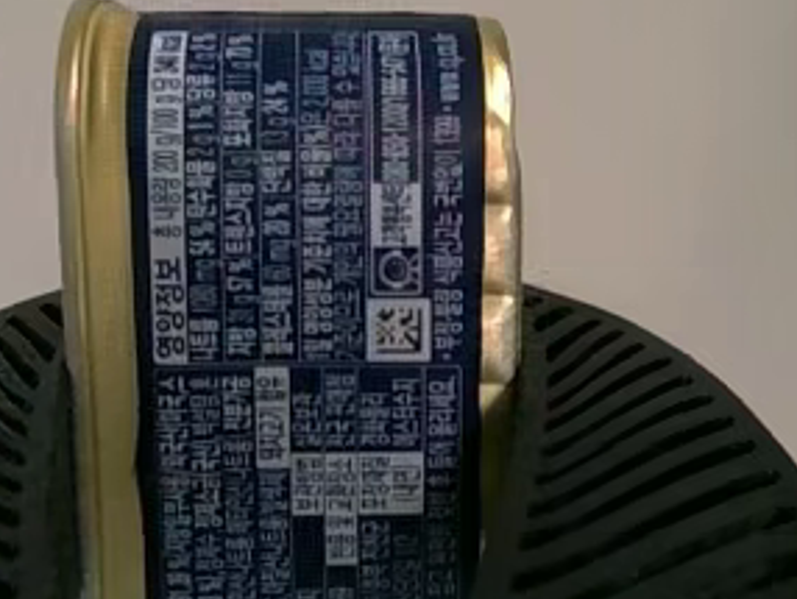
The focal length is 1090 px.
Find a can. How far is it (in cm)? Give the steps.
Location: (307, 385)
Edges: (81, 392), (513, 371)
Span in the image = √((513 - 81)² + (392 - 371)²) = 433 px
Real span ≈ 4.5 cm
Distance from the camera = focal length × real span / span in the image = 1090 × 4.5 / 433 = 11.3 cm
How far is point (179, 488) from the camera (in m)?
0.113
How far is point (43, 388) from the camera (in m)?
0.111
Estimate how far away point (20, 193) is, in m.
0.402
